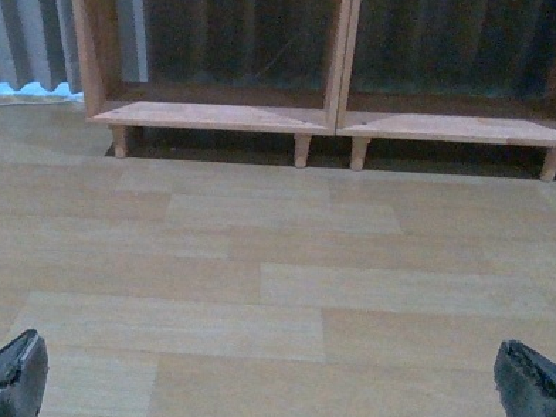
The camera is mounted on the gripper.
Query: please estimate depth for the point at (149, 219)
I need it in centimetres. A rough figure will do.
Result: The range from the camera to the point at (149, 219) is 115 centimetres.
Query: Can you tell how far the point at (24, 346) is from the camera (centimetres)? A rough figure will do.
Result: Looking through the camera, the point at (24, 346) is about 9 centimetres away.
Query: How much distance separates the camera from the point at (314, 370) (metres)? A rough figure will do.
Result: Measured from the camera, the point at (314, 370) is 0.81 metres away.
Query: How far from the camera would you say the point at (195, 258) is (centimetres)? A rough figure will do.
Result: The range from the camera to the point at (195, 258) is 103 centimetres.
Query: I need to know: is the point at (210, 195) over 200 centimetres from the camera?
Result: no
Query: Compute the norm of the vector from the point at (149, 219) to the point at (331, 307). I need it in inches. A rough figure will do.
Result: The direct distance between the point at (149, 219) and the point at (331, 307) works out to 17 inches.
